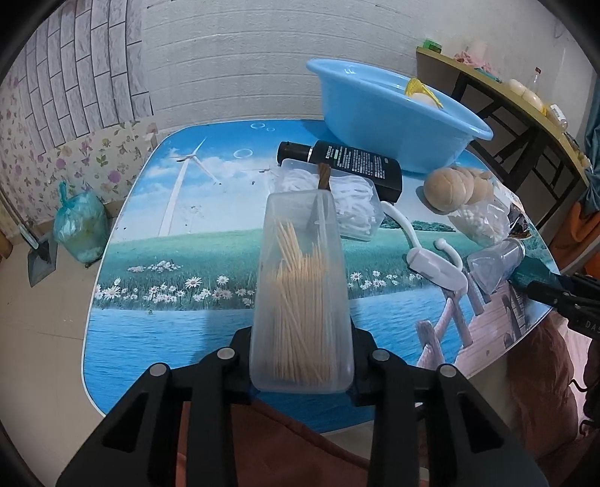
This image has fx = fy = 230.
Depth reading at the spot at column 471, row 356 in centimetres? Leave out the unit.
12.1
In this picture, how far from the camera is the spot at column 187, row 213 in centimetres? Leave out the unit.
17.3
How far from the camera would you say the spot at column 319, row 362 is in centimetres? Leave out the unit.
6.7
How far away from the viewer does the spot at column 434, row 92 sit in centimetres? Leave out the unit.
27.3
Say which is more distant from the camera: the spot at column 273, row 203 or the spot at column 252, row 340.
spot at column 273, row 203
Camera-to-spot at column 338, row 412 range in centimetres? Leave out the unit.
10.1
